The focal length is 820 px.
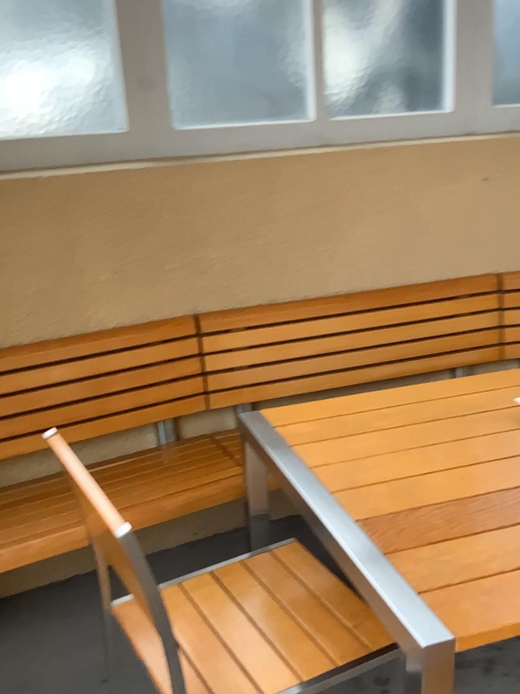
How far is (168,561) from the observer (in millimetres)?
2597

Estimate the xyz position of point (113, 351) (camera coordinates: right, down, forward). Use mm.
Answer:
(-433, 14, 2450)

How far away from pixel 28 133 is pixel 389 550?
67.0 inches

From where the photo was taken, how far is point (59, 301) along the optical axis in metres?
2.40

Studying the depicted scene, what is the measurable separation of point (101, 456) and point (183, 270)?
24.3 inches

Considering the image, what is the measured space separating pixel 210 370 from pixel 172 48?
100 centimetres

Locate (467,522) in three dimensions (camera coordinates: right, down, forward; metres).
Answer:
(0.35, 0.30, 1.37)

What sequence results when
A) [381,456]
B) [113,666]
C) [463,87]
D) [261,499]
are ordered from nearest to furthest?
[381,456]
[261,499]
[113,666]
[463,87]

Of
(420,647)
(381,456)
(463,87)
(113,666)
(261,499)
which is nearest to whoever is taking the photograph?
(420,647)

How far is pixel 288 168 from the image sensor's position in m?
2.59

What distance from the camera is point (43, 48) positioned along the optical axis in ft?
7.81

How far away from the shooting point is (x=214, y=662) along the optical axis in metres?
1.49

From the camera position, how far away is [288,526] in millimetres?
2551

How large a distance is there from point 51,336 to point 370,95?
52.6 inches

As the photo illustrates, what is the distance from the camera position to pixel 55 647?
2.28 metres

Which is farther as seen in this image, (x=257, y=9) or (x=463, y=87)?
(x=463, y=87)

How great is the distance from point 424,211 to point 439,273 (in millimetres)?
234

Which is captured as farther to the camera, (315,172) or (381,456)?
(315,172)

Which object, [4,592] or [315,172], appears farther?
[315,172]

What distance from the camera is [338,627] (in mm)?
1550

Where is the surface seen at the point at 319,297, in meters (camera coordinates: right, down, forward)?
(0.20, -0.17, 2.73)

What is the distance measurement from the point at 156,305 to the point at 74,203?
1.30 ft

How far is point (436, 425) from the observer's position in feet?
5.81
